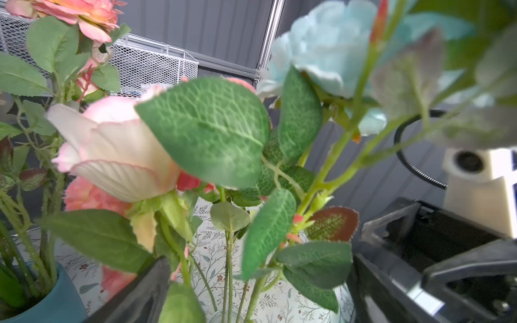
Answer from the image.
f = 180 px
To line the gripper up with the blue vase at (62,307), it should move 25 cm to the left and 17 cm down.
With respect to the fingers, the pink rose at (112,151) is located on the left.
For the fingertips to be even with the blue vase at (62,307), the arm must advance 7 cm.
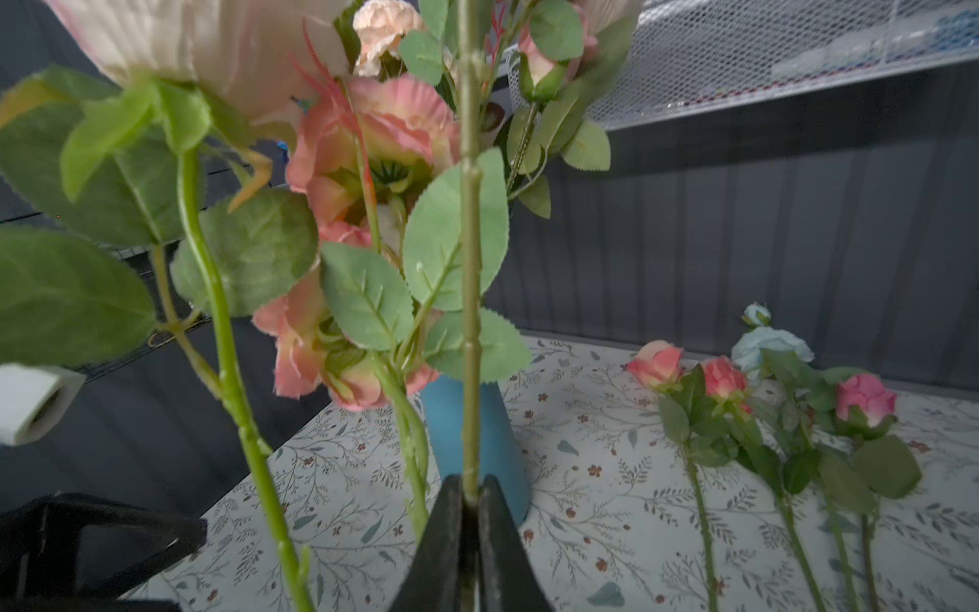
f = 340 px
To line the gripper up with the leaf at (76,302), it should move 9 cm to the left and 5 cm up.
With respect to the fingers, the blue vase at (501,457) is located on the right.
For the fingertips to be even with the blue vase at (501,457), the arm must advance 18 cm.
